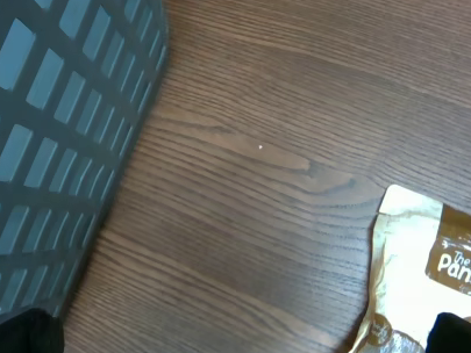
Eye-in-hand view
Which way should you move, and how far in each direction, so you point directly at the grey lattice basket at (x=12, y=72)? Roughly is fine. 89mm left and 52mm up.
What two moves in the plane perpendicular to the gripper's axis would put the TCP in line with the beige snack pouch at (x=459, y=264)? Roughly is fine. 163mm right and 91mm down.
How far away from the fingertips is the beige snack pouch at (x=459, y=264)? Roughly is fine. 243mm.
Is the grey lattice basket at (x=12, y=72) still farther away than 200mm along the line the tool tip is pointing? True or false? False.
